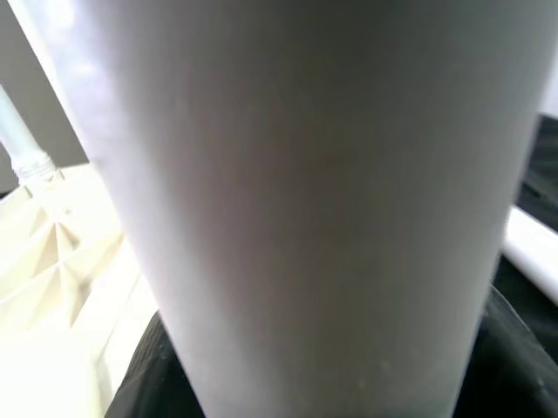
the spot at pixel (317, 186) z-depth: 1.9 inches
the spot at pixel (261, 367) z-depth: 2.4 inches
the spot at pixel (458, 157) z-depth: 1.9 inches
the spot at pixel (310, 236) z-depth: 2.0 inches
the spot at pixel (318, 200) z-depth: 1.9 inches
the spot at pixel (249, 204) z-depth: 1.9 inches
